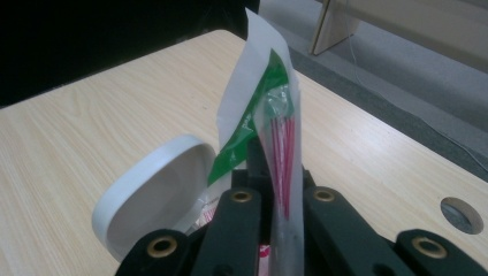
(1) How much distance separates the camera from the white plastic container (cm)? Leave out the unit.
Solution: 13.2
